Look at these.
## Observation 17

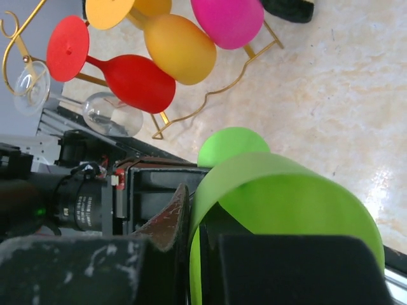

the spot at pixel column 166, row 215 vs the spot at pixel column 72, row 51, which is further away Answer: The spot at pixel column 72, row 51
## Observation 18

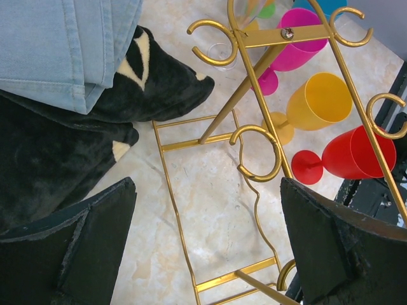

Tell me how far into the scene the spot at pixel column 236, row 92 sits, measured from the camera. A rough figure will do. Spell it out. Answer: Twenty-six centimetres
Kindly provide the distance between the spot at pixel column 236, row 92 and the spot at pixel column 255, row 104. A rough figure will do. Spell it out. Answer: Twenty-nine centimetres
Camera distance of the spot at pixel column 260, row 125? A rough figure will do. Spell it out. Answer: Fifty-three centimetres
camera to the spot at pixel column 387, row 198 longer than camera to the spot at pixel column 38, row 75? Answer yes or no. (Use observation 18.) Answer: Yes
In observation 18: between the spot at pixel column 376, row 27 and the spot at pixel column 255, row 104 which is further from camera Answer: The spot at pixel column 376, row 27
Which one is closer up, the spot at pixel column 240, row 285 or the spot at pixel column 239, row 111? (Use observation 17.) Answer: The spot at pixel column 240, row 285
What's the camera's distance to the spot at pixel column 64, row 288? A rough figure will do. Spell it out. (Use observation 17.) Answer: Three centimetres
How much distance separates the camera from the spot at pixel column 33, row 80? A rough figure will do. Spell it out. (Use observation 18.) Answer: Twenty-five centimetres
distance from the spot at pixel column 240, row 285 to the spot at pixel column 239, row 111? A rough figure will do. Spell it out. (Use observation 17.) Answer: Fifty-two centimetres
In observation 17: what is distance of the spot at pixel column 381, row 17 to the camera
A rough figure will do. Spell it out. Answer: Forty-three centimetres
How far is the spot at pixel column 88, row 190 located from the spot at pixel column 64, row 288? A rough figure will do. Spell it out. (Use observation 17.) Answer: Twenty-four centimetres
